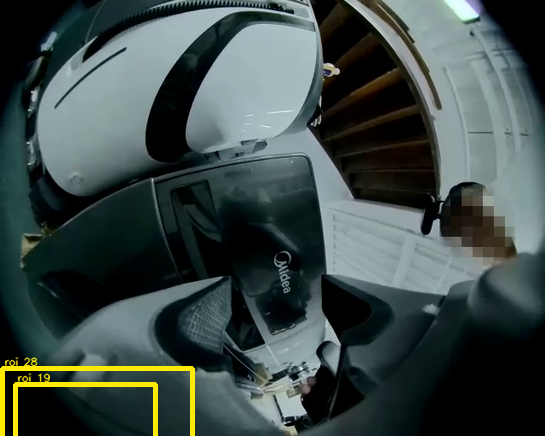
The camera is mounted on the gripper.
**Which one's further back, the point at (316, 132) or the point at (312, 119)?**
the point at (316, 132)

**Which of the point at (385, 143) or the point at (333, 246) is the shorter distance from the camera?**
the point at (385, 143)

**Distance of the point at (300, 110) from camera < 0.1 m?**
no

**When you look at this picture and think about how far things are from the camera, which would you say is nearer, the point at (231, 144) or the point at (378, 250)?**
the point at (231, 144)

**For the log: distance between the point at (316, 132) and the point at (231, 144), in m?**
around 1.496 m

